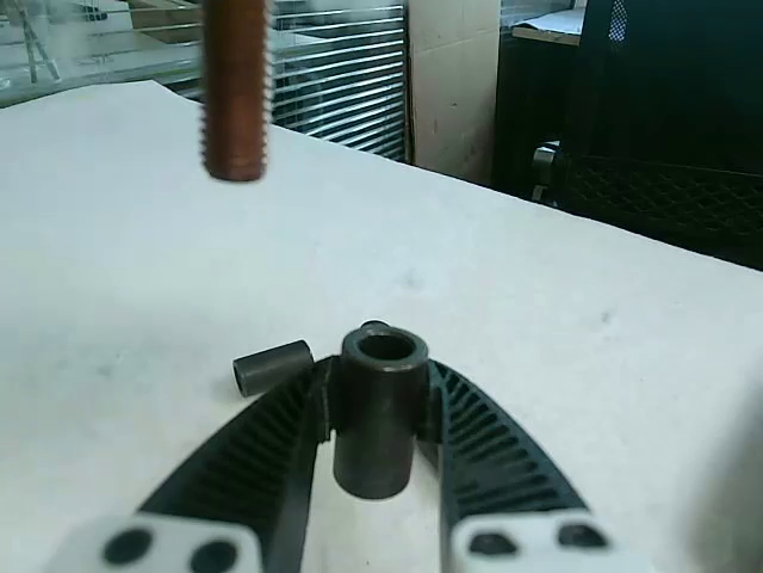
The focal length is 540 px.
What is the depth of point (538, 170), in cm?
87.5
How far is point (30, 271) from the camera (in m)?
0.317
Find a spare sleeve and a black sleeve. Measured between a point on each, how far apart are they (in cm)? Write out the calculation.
Spare sleeve: at (272, 369), depth ≈ 24.1 cm
Black sleeve: at (379, 418), depth ≈ 11.9 cm
Offset in the image plane ≈ 5.2 cm
Depth offset = 24.1 − 11.9 = 12.2 cm
Straight-line distance = √(offset in the image plane² + depth offset²) = √(5.2² + 12.2²) = 13.3 cm
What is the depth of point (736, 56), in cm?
62.8
